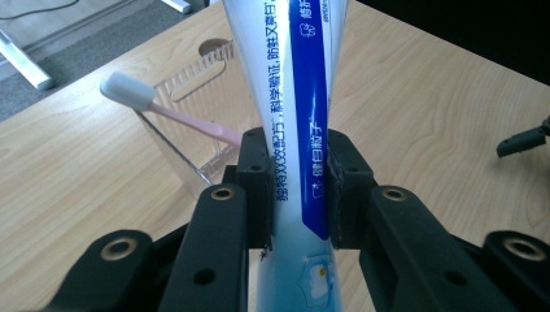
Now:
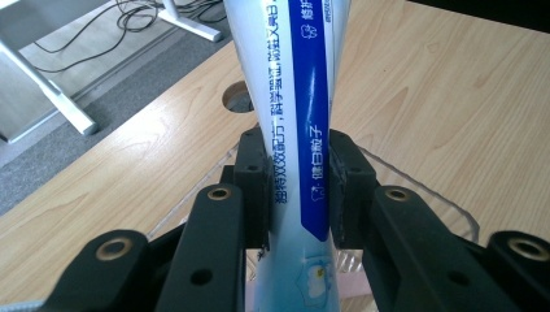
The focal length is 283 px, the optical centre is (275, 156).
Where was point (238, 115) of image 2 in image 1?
[207, 62]
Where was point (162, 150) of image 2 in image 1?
[146, 81]
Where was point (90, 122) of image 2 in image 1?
[45, 77]
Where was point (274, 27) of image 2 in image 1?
moved
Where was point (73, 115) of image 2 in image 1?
[25, 67]
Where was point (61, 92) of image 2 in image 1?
[11, 42]
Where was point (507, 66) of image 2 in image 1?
[400, 52]
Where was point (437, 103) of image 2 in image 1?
[351, 70]
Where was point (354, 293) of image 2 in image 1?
hidden
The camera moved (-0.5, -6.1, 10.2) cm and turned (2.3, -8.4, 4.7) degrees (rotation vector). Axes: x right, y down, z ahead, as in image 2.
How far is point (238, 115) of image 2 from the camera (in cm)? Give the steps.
In image 1: (207, 62)
Lens distortion: small
Corrected for the turn = (207, 62) rotated by (-2.3, 8.4, -4.7) degrees = (244, 81)
Shift in y = 81 - 115 = -34 px
Pixels from centre = 81 - 156 = -75 px
Depth = (focal length * move down - pixels from centre * move ahead) / shift = (283 * (-6.1) - (-75) * 10.2) / (-34) = (-1726.3 - (-765)) / (-34) = -961.3 / (-34) = 28.3 cm
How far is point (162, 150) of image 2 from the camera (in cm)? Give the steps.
In image 1: (146, 81)
Lens distortion: small
Corrected for the turn = (146, 81) rotated by (-2.3, 8.4, -4.7) degrees = (189, 105)
Shift in y = 105 - 150 = -45 px
Pixels from centre = 105 - 156 = -51 px
Depth = (focal length * move down - pixels from centre * move ahead) / shift = (283 * (-6.1) - (-51) * 10.2) / (-45) = (-1726.3 - (-520.2)) / (-45) = -1206.1 / (-45) = 26.8 cm
